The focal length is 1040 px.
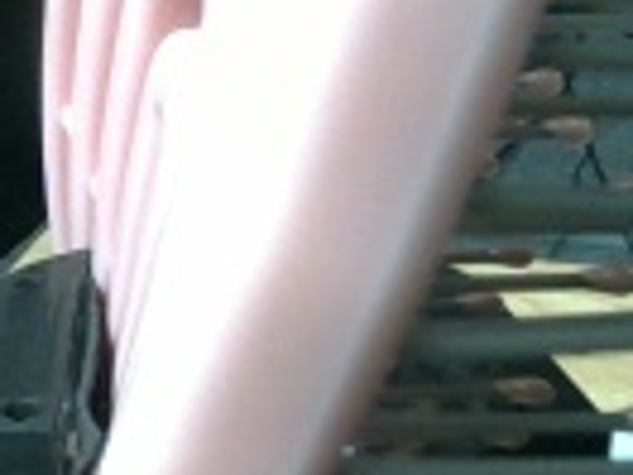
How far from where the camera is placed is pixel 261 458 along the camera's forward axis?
0.05 metres

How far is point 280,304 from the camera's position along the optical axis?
48mm

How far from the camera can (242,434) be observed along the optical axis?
0.164 ft

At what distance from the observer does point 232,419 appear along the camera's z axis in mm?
50

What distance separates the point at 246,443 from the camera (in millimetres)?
50
